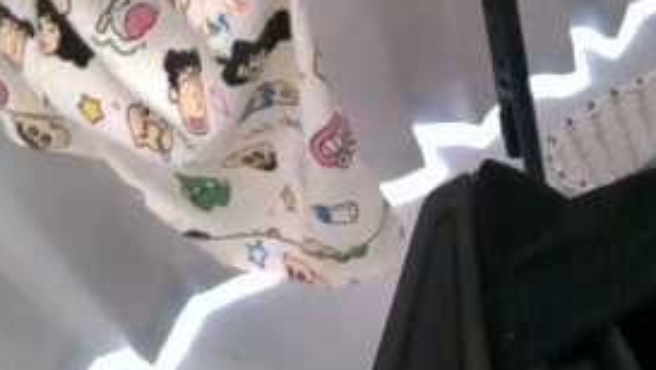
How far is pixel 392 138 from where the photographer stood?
146.8 cm

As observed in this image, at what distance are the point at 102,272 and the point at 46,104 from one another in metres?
0.64

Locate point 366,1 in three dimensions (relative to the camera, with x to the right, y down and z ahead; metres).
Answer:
(0.066, -0.303, 1.320)

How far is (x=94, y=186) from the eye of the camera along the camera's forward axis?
123.9 centimetres

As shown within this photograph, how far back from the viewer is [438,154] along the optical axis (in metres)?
1.54

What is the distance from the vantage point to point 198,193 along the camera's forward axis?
714mm

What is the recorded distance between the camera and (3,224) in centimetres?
120.1

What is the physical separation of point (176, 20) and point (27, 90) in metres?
0.22

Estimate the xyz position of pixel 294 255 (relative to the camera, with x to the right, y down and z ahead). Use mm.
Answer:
(-28, 63, 698)

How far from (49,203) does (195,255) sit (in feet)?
0.88

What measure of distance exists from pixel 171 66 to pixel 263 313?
90.1 cm

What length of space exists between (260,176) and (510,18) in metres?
0.33

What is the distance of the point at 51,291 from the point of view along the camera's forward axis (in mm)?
1289

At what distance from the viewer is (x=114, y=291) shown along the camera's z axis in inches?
52.12

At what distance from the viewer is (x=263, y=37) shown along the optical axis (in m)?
0.51

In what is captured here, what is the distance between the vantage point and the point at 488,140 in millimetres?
1594

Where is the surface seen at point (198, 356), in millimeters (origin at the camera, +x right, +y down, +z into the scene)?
(-225, 304, 1400)
